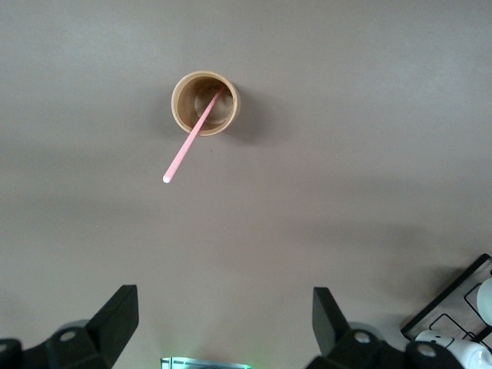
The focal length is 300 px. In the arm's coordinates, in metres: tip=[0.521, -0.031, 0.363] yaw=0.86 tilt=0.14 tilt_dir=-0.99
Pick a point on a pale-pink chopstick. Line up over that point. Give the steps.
Pale-pink chopstick: pixel (183, 150)
Going straight down, the gripper lands at: (247, 168)
Offset right in the picture: about -0.068 m
Offset up in the picture: about 0.053 m
Picture right, in the arm's axes = (cos(yaw), sin(yaw)) = (cos(0.86), sin(0.86)) = (0.652, 0.758)
Picture up, in the arm's axes = (-sin(yaw), cos(yaw)) = (-0.758, 0.652)
Move = offset right * picture right + offset up * picture up = -0.068 * (0.652, 0.758) + 0.053 * (-0.758, 0.652) = (-0.085, -0.017) m
New position = tip + move = (0.521, -0.031) + (-0.085, -0.017) = (0.436, -0.048) m
Distance to move = sqrt((-0.085)^2 + (-0.017)^2) = 0.087 m
Lined up before the move (within 0.02 m)? 0.087 >= 0.02, so no
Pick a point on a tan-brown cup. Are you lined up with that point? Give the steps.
Tan-brown cup: pixel (198, 81)
Going straight down, the gripper lands at: (247, 168)
Offset right in the picture: about -0.061 m
Offset up in the picture: about 0.136 m
Picture right, in the arm's axes = (cos(yaw), sin(yaw)) = (cos(0.86), sin(0.86)) = (0.652, 0.758)
Picture up, in the arm's axes = (-sin(yaw), cos(yaw)) = (-0.758, 0.652)
Move = offset right * picture right + offset up * picture up = -0.061 * (0.652, 0.758) + 0.136 * (-0.758, 0.652) = (-0.143, 0.042) m
New position = tip + move = (0.521, -0.031) + (-0.143, 0.042) = (0.378, 0.011) m
Distance to move = sqrt((-0.143)^2 + 0.042^2) = 0.149 m
Lined up (within 0.02 m)? 0.149 >= 0.02, so no
